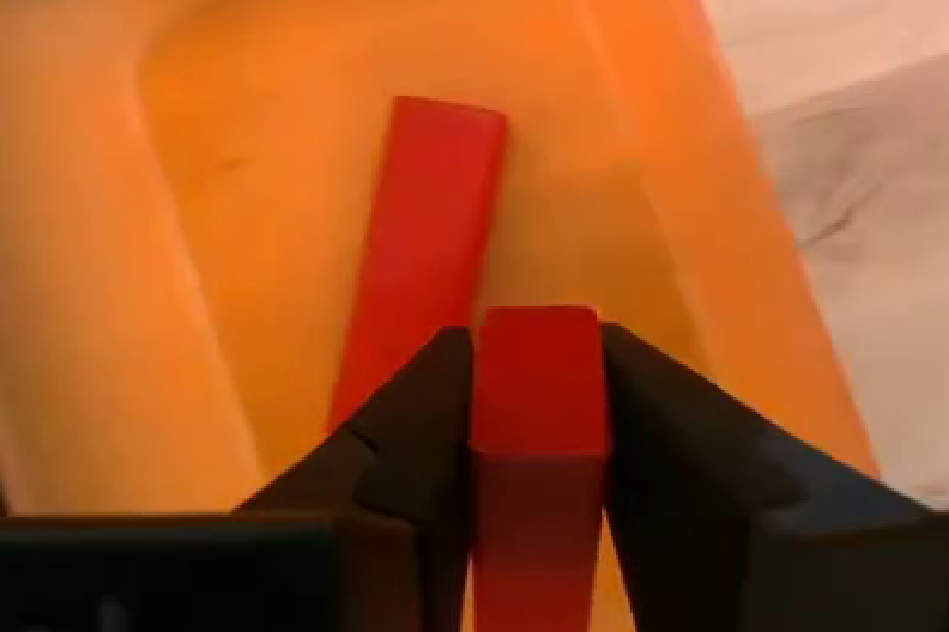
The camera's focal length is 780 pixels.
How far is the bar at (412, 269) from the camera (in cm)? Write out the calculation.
Actual size: about 2.6 cm
Edge pixels: (362, 259), (477, 283)
Apparent size = sqrt((477 - 362)^2 + (283 - 259)^2) = 117 px
Distance from the camera = focal length * actual size / apparent size = 780 * 2.6 / 117 = 17.3 cm
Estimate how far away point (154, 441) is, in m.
0.185
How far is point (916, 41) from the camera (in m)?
0.169
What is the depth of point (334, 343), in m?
0.186
